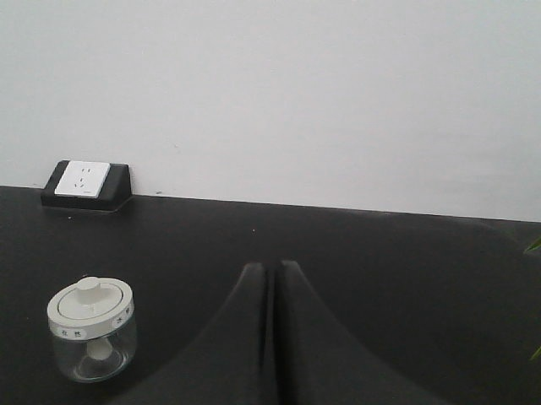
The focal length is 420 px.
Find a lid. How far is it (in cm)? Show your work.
Location: (93, 307)
Endpoints: (90, 277), (90, 338)
Apparent size = 338 − 277 = 61 px
Real size ≈ 6.1 cm
Distance from the camera = focal length × real size ÷ apparent size = 420 × 6.1 ÷ 61 = 42.0 cm
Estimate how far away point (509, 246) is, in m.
0.737
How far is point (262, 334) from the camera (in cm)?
8.3
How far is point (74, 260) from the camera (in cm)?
64.9
